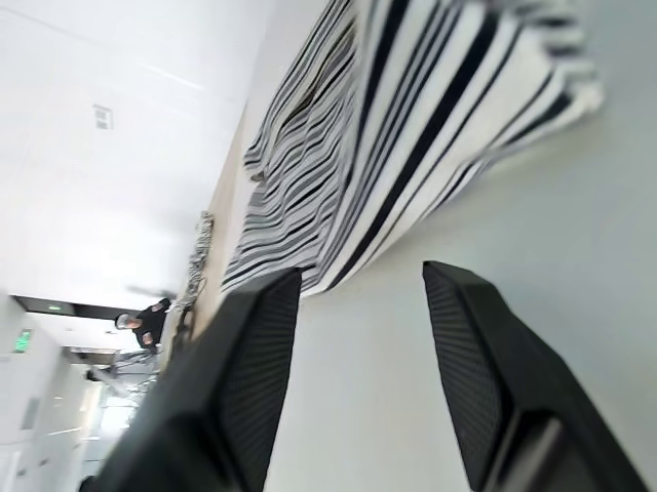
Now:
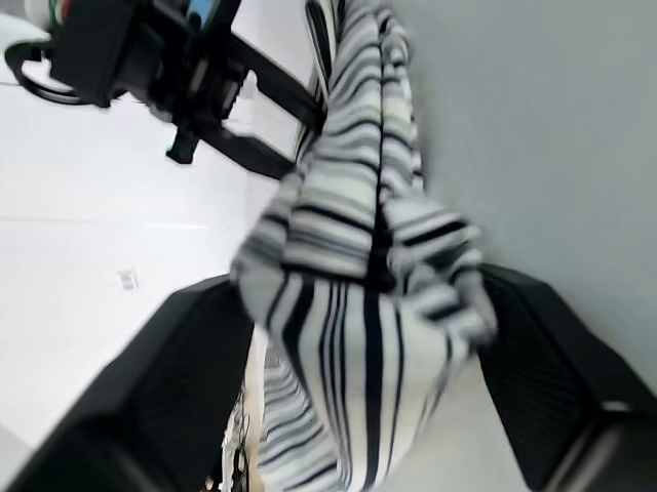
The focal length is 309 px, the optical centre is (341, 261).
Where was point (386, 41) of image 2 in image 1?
out of view
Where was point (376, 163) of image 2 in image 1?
out of view
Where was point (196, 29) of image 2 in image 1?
out of view
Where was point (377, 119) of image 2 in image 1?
out of view
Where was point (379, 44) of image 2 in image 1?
out of view
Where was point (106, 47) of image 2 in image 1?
out of view
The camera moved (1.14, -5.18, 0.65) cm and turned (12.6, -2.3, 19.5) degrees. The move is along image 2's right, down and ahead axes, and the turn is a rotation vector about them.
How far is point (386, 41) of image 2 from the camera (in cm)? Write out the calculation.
Match in image 1: out of view, so can't triangulate
Depth by eye: about 12.0 cm
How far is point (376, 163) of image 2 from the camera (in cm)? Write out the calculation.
Match in image 1: out of view, so can't triangulate
Depth by eye: about 10.1 cm
